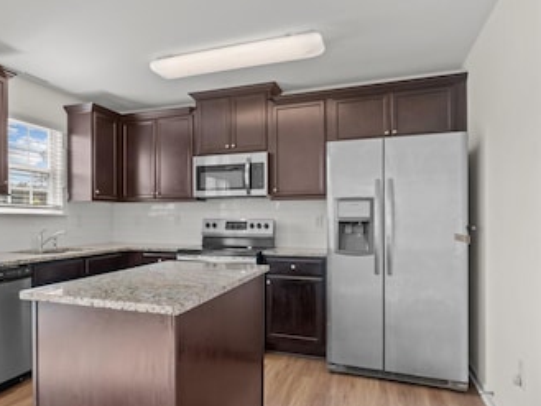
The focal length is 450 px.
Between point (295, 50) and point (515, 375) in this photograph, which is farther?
point (295, 50)

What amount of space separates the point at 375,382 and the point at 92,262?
251cm

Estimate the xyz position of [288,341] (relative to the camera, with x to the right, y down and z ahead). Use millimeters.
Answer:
(130, 1210, 3963)

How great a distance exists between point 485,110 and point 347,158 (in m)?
0.91

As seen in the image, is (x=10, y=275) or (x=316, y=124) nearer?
(x=10, y=275)

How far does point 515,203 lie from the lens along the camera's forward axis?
2634 mm

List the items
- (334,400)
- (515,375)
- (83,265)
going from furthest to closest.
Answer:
(83,265) → (334,400) → (515,375)

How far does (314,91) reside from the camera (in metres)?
4.45

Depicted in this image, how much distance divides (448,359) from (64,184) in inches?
145

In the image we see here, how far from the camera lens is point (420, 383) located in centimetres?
344

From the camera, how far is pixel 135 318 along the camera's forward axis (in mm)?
1515

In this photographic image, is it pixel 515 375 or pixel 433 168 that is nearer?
pixel 515 375

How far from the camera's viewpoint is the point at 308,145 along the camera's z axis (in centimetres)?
433

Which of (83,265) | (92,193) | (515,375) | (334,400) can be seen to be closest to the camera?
(515,375)

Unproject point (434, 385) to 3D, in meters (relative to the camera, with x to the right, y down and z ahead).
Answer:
(1.13, 1.31, 3.41)

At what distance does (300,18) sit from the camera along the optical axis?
3.01 metres

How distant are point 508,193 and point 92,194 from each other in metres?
3.44

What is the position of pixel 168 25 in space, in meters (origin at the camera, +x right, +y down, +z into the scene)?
(-0.69, -1.17, 2.96)

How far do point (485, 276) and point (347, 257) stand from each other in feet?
2.92

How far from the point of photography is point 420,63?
4.06 m

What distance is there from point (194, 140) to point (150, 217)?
1.14 meters

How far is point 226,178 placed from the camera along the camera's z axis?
14.5ft

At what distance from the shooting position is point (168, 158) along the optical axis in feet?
15.4
